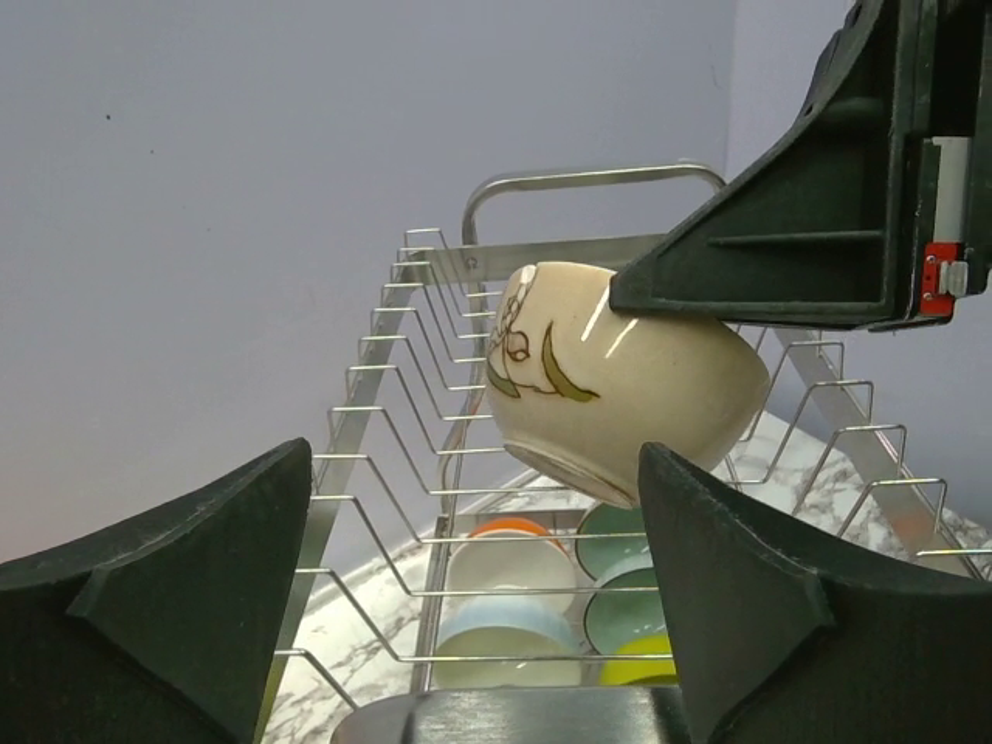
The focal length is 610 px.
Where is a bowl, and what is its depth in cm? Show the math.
Pixel: (490, 626)
Opposite edges: (438, 643), (576, 639)
Size in pixels = sqrt((576 - 438)**2 + (643 - 639)**2) = 138 px
Actual size ~ 10.8 cm
Depth = focal length * actual size / size in pixels = 610 * 10.8 / 138 = 47.7 cm
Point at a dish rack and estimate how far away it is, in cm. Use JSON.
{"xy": [425, 344], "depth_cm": 63.1}
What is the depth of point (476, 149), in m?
0.569
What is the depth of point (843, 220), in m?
0.186
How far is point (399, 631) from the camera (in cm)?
61.9
